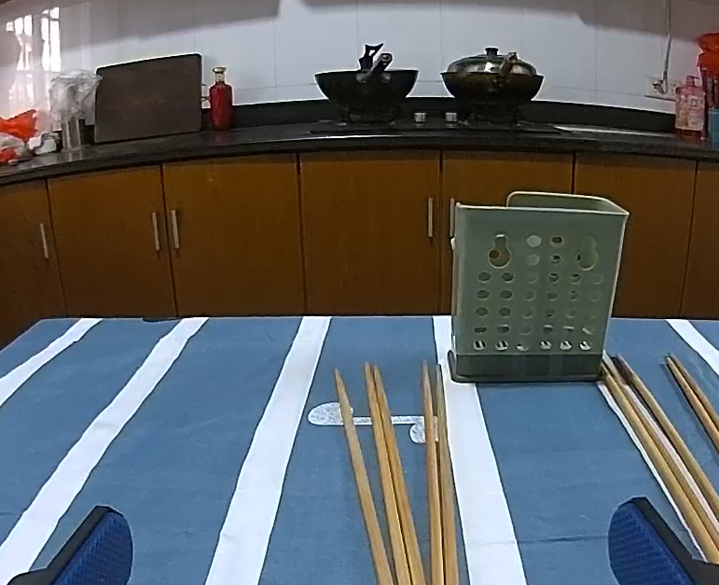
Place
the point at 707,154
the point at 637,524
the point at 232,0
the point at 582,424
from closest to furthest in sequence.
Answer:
the point at 637,524, the point at 582,424, the point at 707,154, the point at 232,0

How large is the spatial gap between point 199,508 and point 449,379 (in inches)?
9.24

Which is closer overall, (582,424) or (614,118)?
(582,424)

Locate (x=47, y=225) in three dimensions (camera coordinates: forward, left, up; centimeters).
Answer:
(153.4, 92.9, 21.6)

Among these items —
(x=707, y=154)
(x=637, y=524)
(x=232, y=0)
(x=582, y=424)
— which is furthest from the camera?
(x=232, y=0)

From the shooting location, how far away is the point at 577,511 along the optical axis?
29.5 centimetres

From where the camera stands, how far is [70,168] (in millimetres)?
1487

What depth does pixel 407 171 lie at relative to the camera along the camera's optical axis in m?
1.513

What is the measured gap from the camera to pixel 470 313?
0.437 meters

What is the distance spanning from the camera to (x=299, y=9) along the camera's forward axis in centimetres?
188.8

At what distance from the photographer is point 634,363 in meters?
0.475

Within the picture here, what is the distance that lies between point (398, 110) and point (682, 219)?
3.049 ft

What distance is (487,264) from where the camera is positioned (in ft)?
1.380

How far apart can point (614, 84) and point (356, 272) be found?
1280 mm

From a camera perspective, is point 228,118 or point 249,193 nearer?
point 249,193

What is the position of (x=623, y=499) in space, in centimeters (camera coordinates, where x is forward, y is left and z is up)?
(30.1, -15.7, -12.1)

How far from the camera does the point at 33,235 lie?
5.056 ft

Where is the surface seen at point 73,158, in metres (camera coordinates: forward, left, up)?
(1.576, 0.870, 0.424)

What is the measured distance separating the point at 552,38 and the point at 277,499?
2.065 m

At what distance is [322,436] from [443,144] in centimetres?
124.1

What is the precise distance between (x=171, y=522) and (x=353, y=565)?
0.359 feet

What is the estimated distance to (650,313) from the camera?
1.646 meters

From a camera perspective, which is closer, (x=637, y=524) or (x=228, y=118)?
(x=637, y=524)
